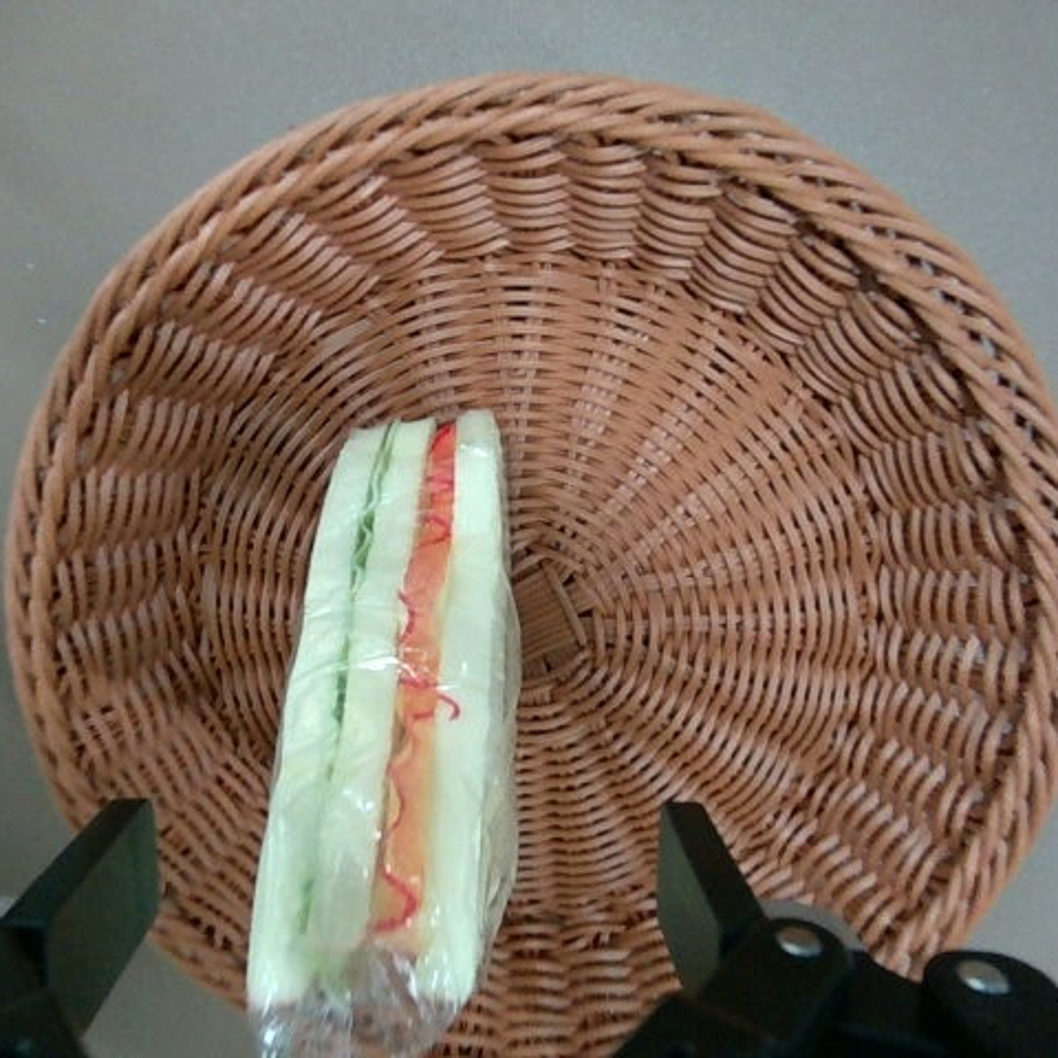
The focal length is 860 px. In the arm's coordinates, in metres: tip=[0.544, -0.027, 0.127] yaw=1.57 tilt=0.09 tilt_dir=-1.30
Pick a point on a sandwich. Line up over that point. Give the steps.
Sandwich: pixel (395, 728)
Going straight down, the gripper lands at: (434, 748)
Gap right in the picture: about -0.009 m
Gap up in the picture: about 0.003 m
Picture right, in the arm's axes = (cos(yaw), sin(yaw)) = (cos(1.57), sin(1.57)) = (0.001, 1.000)
Picture up, in the arm's axes = (-sin(yaw), cos(yaw)) = (-1.000, 0.001)
Move = gap right * picture right + gap up * picture up = -0.009 * (0.001, 1.000) + 0.003 * (-1.000, 0.001) = (-0.003, -0.009) m
Target = tip + move = (0.544, -0.027) + (-0.003, -0.009) = (0.541, -0.036) m
Length of the move = sqrt((-0.003)^2 + (-0.009)^2) = 0.009 m
Lined up before moving (within 0.02 m)? 0.009 < 0.02, so yes
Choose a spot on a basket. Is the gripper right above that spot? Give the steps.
Basket: pixel (781, 441)
Going straight down, the gripper lands at: (434, 748)
Gap right in the picture: about 0.094 m
Gap up in the picture: about 0.062 m
Picture right, in the arm's axes = (cos(yaw), sin(yaw)) = (cos(1.57), sin(1.57)) = (0.001, 1.000)
Picture up, in the arm's axes = (-sin(yaw), cos(yaw)) = (-1.000, 0.001)
Move = gap right * picture right + gap up * picture up = 0.094 * (0.001, 1.000) + 0.062 * (-1.000, 0.001) = (-0.062, 0.094) m
Target = tip + move = (0.544, -0.027) + (-0.062, 0.094) = (0.482, 0.067) m
Length of the move = sqrt((-0.062)^2 + 0.094^2) = 0.113 m
Lined up (within 0.02 m)? 0.113 >= 0.02, so no
